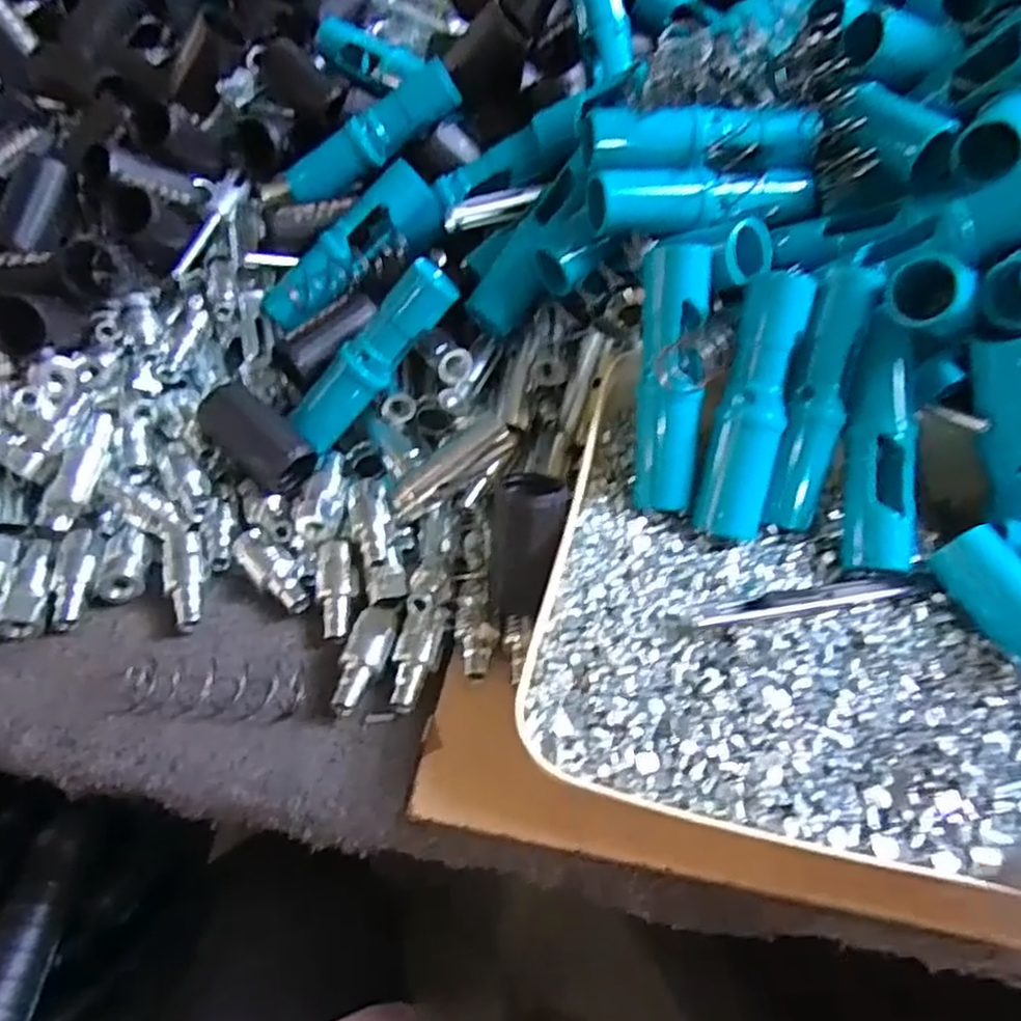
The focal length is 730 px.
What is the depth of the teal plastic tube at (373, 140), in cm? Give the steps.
Opposite edges: (291, 199), (452, 79)
True size ≈ 12.6 cm
Apparent size = sqrt((452 - 291)^2 + (199 - 79)^2) = 201 px
Distance from the camera = focal length * true size / apparent size = 730 * 12.6 / 201 = 45.8 cm
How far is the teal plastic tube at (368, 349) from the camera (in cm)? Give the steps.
Opposite edges: (445, 273), (303, 439)
True size ≈ 12.0 cm
Apparent size = sqrt((445 - 303)^2 + (439 - 273)^2) = 218 px
Distance from the camera = focal length * true size / apparent size = 730 * 12.0 / 218 = 40.2 cm
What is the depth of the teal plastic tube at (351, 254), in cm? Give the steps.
Opposite edges: (282, 331), (431, 185)
True size ≈ 12.7 cm
Apparent size = sqrt((431 - 282)^2 + (331 - 185)^2) = 209 px
Distance from the camera = focal length * true size / apparent size = 730 * 12.7 / 209 = 44.4 cm
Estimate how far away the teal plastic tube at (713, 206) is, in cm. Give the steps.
Opposite edges: (586, 202), (813, 202)
True size ≈ 11.4 cm
Apparent size = 813 - 586 = 227 px
Distance from the camera = focal length * true size / apparent size = 730 * 11.4 / 227 = 36.7 cm
